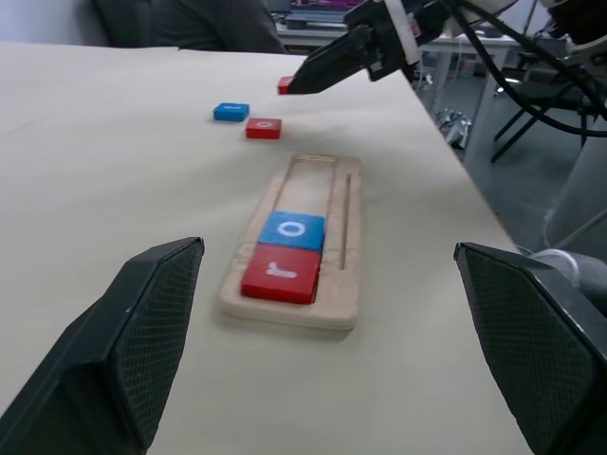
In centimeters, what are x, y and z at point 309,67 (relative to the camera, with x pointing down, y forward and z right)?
(-14.4, 32.8, 0.5)

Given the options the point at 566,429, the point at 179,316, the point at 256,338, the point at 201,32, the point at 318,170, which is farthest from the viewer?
the point at 201,32

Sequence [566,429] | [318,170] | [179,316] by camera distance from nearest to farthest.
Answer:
[566,429], [179,316], [318,170]

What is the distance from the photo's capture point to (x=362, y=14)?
286mm

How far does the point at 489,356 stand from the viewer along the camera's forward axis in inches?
3.32

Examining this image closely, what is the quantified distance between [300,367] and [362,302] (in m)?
0.046

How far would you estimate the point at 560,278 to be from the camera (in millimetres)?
72

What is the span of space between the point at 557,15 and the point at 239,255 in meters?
0.293

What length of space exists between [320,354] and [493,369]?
3.03 inches

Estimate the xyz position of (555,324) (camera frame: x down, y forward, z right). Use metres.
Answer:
(0.016, 0.064, 0.044)

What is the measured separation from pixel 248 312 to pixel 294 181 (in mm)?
120

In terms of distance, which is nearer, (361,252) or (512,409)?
(512,409)

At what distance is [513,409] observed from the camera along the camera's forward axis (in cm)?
7.5

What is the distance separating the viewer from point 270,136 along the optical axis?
1.090 feet

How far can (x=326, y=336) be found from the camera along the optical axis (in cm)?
15.6

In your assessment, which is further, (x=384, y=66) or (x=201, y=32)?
(x=201, y=32)

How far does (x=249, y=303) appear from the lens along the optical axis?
158 millimetres

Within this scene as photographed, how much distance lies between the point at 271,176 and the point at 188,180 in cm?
5.8

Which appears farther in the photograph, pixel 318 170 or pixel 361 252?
pixel 318 170

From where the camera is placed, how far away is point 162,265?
0.076m

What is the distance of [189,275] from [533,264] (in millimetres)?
77

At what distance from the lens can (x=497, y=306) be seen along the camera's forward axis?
0.268ft

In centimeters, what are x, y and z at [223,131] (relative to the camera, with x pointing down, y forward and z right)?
(-9.3, 34.7, -7.5)
